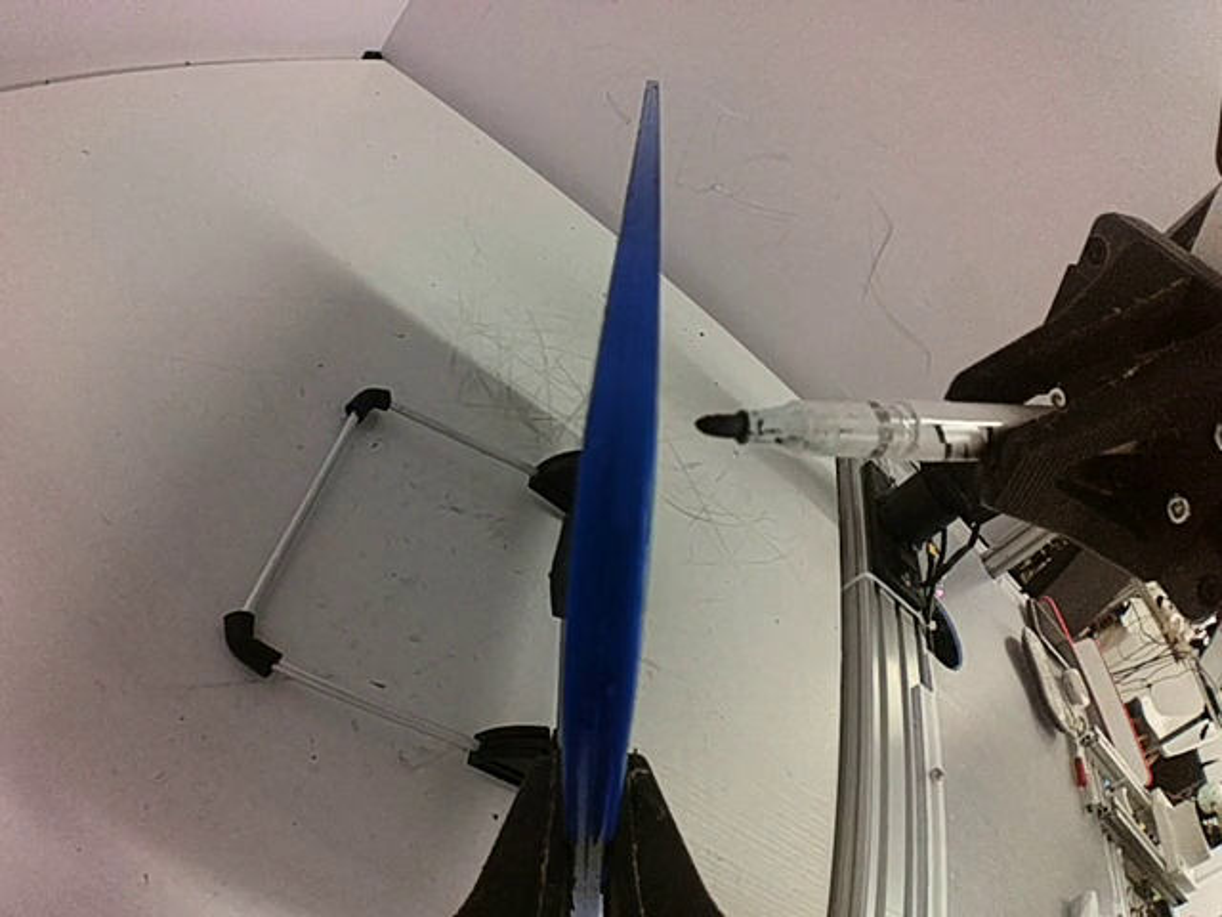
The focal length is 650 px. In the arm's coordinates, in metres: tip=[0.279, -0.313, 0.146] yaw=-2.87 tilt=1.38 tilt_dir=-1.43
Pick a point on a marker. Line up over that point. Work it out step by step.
Marker: pixel (919, 430)
Going straight down, the gripper lands at: (349, 890)
Offset right in the picture ≈ 0.016 m
Offset up in the picture ≈ 0.033 m
Picture right, in the arm's axes = (cos(yaw), sin(yaw)) = (cos(-2.87), sin(-2.87)) = (-0.963, -0.268)
Picture up, in the arm's axes = (-sin(yaw), cos(yaw)) = (0.268, -0.963)
Move = offset right × picture right + offset up × picture up = 0.016 × (-0.963, -0.268) + 0.033 × (0.268, -0.963) = (-0.007, -0.036) m
New position = tip + move = (0.279, -0.313) + (-0.007, -0.036) = (0.272, -0.349) m
Distance to move = √((-0.007)² + (-0.036)²) = 0.037 m
Lined up before the move (within 0.02 m)? 0.037 ≥ 0.02, so no
